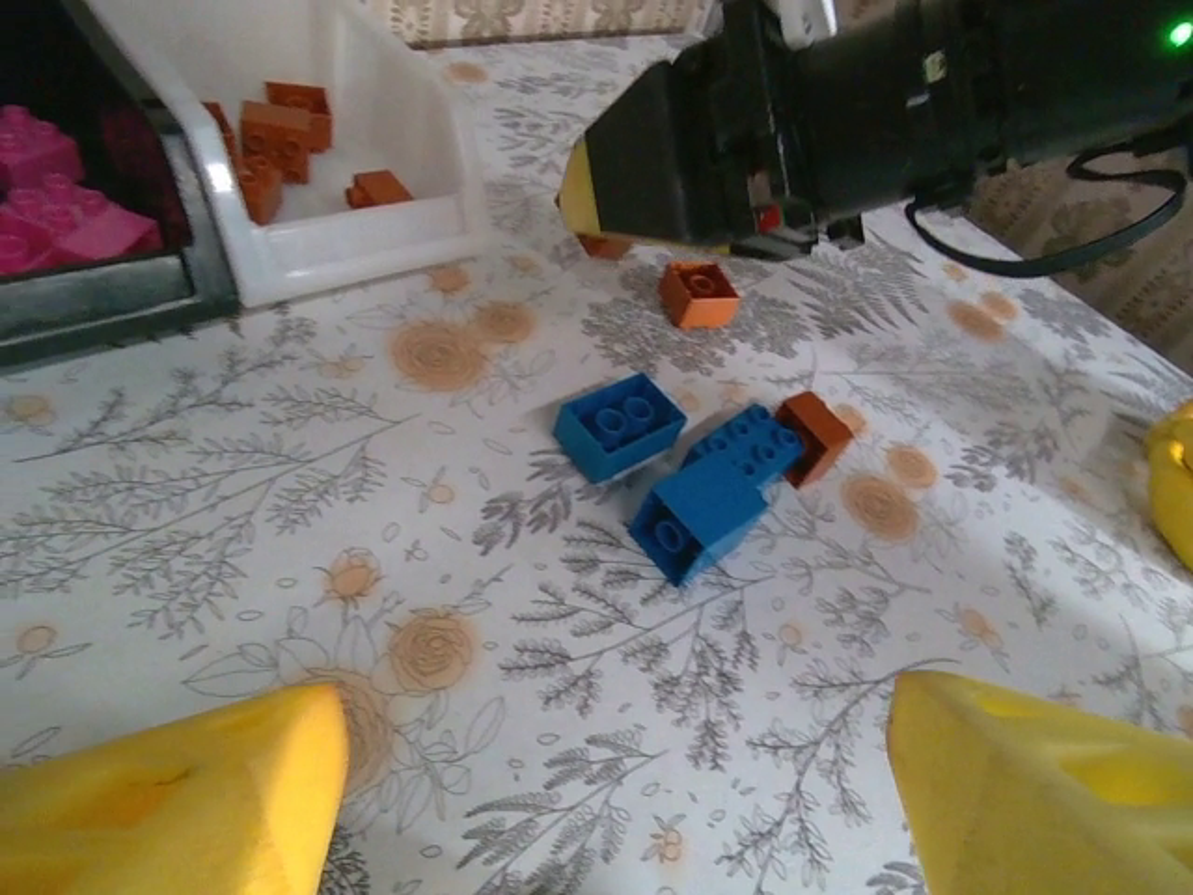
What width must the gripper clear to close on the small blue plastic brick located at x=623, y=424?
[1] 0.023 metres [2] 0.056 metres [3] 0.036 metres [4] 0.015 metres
3
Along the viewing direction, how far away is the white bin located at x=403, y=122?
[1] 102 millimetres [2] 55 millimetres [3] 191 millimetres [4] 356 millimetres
4
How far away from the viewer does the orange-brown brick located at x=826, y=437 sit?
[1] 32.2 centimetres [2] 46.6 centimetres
1
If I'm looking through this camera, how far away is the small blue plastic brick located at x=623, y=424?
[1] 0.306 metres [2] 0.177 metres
1
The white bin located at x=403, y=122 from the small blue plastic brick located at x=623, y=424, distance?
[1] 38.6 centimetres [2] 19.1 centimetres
2
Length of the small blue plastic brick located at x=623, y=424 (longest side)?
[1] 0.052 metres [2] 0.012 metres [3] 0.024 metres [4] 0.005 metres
1
